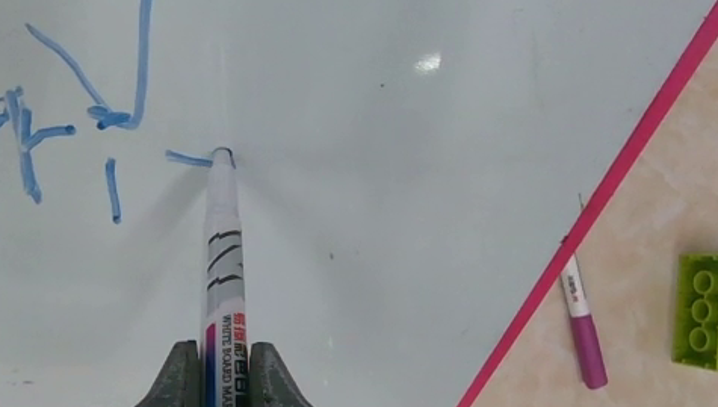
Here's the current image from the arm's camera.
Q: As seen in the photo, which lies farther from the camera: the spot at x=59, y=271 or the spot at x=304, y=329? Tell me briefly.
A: The spot at x=304, y=329 is the farther one.
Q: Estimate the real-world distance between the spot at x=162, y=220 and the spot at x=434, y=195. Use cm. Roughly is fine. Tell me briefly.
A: It comes to 9 centimetres.
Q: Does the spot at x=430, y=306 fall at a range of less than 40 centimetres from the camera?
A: yes
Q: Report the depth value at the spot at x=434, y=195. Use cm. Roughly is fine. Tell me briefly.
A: Its depth is about 21 centimetres.
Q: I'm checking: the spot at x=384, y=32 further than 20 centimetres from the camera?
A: no
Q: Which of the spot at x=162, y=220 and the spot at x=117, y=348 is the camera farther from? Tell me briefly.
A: The more distant is the spot at x=117, y=348.
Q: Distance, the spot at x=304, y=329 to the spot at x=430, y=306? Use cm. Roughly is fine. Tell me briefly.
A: Somewhere around 5 centimetres.
